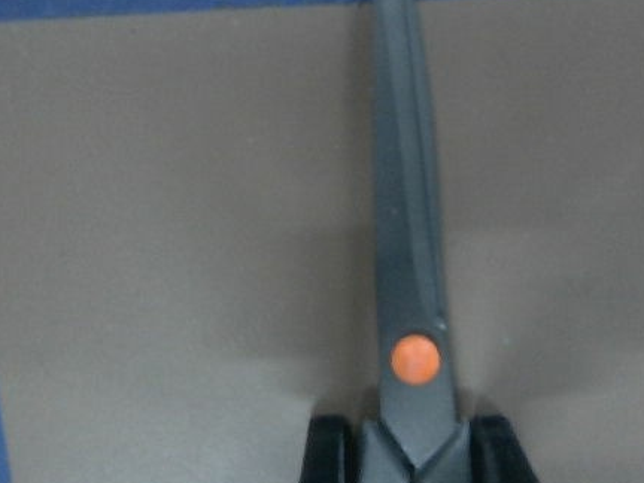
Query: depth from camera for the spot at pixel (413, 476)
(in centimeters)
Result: 14.6 cm.
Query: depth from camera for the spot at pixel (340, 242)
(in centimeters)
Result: 14.5 cm.
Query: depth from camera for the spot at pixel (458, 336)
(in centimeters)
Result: 14.8 cm.
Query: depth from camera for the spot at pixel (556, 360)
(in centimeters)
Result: 14.9 cm.
